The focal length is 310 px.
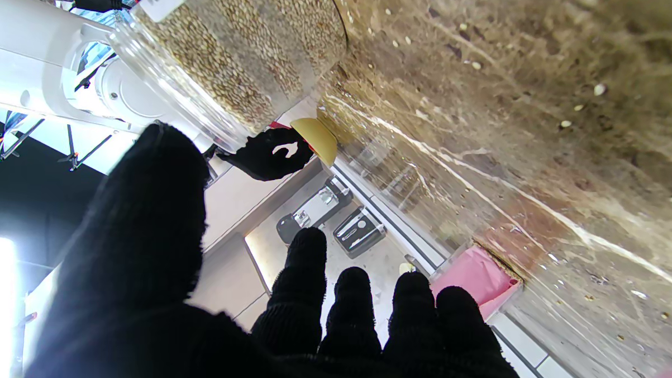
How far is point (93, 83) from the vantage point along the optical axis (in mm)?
313

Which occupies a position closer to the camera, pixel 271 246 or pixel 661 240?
pixel 661 240

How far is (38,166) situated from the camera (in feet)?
8.739

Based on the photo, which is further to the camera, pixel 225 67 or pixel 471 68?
pixel 225 67

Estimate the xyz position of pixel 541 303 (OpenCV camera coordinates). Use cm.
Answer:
(17.7, 9.9, 26.1)

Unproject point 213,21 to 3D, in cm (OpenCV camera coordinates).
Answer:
(-5.2, -7.1, 13.0)

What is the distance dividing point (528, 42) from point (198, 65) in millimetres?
122

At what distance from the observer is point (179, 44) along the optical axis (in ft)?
0.422

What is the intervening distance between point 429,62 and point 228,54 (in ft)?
0.283

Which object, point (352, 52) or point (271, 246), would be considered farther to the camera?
point (271, 246)

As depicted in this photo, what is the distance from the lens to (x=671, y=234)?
0.296 ft

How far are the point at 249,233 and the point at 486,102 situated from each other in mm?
826

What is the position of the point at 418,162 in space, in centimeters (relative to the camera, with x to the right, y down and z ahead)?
(6.3, -2.0, 23.1)

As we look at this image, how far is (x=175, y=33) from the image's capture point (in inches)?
5.05

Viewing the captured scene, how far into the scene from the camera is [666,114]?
66 millimetres

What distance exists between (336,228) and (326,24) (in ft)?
2.128

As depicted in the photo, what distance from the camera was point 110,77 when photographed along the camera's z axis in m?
0.309

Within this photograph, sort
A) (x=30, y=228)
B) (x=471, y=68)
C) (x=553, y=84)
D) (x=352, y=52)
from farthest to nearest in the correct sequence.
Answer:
(x=30, y=228)
(x=352, y=52)
(x=471, y=68)
(x=553, y=84)

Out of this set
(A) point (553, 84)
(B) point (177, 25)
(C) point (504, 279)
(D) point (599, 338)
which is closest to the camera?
(A) point (553, 84)

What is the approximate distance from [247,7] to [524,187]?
0.479 ft

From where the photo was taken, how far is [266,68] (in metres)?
0.145

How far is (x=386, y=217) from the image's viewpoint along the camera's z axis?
2.372ft
